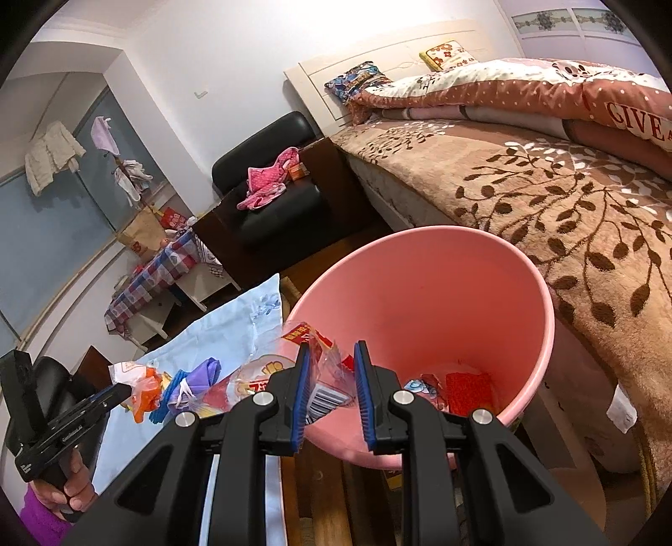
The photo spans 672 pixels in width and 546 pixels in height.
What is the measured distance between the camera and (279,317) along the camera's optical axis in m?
0.303

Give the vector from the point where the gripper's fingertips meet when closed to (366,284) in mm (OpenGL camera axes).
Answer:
(34, 37, -149)

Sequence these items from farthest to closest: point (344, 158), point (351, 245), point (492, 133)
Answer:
point (351, 245) → point (344, 158) → point (492, 133)

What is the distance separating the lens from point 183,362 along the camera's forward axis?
35.9 centimetres

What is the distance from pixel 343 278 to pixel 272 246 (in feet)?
3.873

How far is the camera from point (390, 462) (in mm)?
109

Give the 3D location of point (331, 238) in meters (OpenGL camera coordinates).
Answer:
(-0.014, 0.258, -1.392)

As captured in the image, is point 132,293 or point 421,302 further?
point 132,293

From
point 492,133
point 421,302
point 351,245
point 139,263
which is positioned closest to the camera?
point 421,302

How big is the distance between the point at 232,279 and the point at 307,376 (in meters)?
1.545

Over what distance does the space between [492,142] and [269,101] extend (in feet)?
5.752

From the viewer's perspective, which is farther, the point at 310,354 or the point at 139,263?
the point at 139,263

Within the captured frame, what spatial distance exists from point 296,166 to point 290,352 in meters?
1.530

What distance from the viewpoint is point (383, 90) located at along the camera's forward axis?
37.75 inches

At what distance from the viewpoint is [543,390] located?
0.244 m

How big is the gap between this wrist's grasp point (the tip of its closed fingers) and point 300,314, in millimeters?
123

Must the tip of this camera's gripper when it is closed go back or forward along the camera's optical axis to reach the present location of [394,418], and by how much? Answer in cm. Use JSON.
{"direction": "back", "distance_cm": 5.7}

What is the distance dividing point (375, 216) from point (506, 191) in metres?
1.134

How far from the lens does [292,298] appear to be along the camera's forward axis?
14.05 inches

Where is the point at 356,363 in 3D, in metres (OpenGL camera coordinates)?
(0.010, -0.033, -0.105)

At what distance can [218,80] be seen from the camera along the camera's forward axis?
4.334 ft

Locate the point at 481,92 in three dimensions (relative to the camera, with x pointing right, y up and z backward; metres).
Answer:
(0.297, 0.389, -0.345)

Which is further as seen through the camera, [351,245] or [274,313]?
[351,245]

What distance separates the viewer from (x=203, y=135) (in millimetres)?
1544

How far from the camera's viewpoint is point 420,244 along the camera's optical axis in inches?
9.89

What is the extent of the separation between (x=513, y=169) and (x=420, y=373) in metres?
0.321

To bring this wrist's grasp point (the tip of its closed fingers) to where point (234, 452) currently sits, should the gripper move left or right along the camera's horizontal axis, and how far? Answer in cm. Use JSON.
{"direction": "left", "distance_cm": 2.7}
